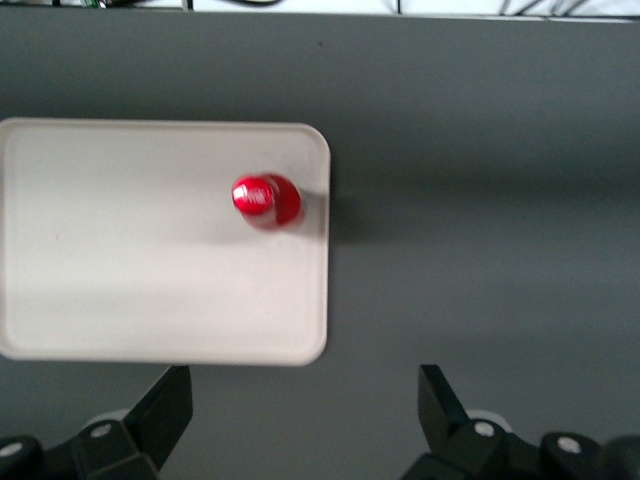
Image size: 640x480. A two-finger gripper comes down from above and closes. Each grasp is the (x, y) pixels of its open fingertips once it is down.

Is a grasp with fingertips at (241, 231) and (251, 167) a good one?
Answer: Yes

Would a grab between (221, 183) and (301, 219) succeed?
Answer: Yes

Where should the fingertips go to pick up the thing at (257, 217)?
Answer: [[253, 156], [283, 241]]

